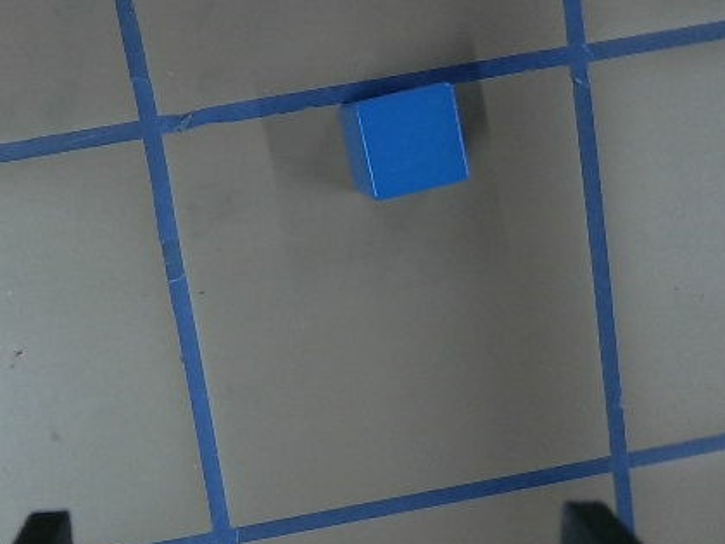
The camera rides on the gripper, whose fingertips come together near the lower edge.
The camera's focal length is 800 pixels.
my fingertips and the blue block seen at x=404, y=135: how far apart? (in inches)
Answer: 10.4 in
